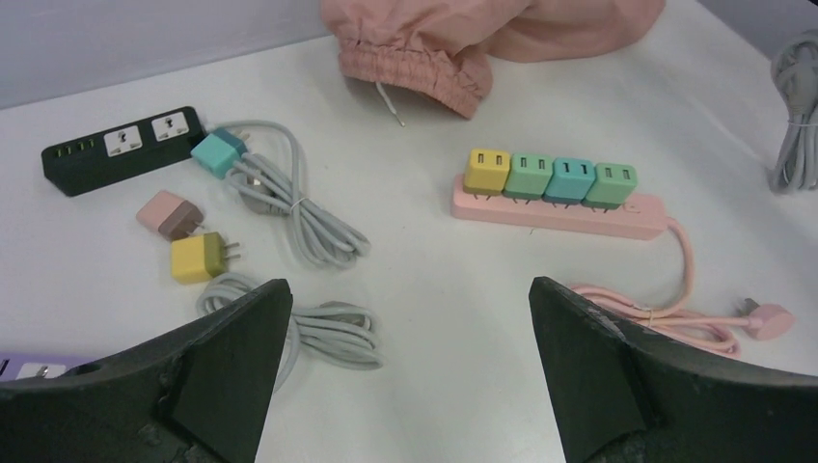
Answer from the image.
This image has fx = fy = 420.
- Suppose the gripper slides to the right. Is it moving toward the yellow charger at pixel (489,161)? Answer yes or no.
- yes
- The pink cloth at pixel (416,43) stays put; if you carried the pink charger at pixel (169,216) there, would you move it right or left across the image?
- right
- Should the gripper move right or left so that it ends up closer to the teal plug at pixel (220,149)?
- left
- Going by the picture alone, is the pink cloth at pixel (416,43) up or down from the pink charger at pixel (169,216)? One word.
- up
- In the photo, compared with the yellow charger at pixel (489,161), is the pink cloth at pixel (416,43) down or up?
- up
